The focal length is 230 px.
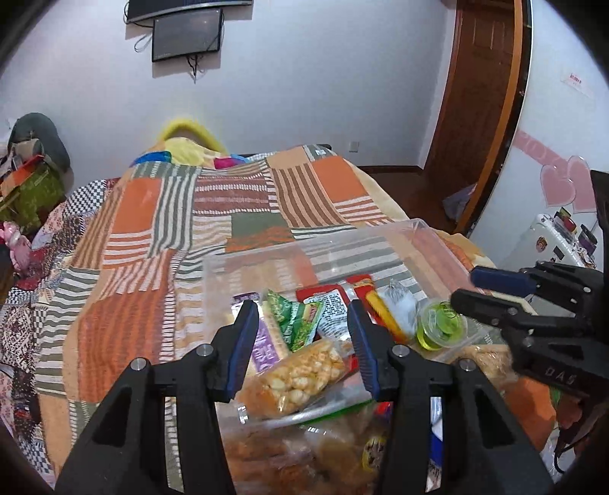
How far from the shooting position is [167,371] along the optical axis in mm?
63

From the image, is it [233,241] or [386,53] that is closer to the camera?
[233,241]

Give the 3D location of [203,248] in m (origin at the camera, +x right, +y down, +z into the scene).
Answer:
(-0.177, 0.004, 0.381)

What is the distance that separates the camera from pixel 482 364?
0.124 m

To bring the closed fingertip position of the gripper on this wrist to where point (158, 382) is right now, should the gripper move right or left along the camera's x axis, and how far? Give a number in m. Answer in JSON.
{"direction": "left", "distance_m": 0.049}

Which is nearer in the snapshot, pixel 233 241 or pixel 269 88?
pixel 233 241

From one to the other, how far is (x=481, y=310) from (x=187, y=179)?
613 millimetres

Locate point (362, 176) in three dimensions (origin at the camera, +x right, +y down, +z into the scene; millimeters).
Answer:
(152, -185, 589)

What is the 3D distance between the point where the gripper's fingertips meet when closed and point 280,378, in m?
0.051

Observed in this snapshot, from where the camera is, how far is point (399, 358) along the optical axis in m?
0.070

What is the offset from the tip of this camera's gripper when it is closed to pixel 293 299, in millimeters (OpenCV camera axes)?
(-13, 25, 131)

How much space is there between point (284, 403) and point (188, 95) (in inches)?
58.36

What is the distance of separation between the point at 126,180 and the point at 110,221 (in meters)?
0.150

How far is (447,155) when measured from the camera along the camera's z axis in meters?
1.689

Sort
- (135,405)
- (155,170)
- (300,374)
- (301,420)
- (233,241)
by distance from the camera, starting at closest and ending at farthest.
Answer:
(135,405)
(301,420)
(300,374)
(233,241)
(155,170)

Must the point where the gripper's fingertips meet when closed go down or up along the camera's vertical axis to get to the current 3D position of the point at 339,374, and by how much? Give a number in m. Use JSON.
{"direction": "down", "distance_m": 0.056}

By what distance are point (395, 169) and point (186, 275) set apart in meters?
2.143

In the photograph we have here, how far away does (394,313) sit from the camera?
20.0 centimetres

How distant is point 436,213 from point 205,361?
6.113 feet

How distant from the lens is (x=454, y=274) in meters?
0.273

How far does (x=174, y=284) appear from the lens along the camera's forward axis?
0.279 meters

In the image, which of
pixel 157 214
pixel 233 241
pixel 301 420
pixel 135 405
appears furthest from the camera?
pixel 157 214

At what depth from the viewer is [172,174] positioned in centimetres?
54.5

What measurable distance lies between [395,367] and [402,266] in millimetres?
250

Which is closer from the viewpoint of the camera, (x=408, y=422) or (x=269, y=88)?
(x=408, y=422)

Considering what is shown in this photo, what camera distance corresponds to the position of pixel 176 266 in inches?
12.45

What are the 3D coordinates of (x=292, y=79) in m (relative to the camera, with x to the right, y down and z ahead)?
(-0.076, -1.050, 1.194)
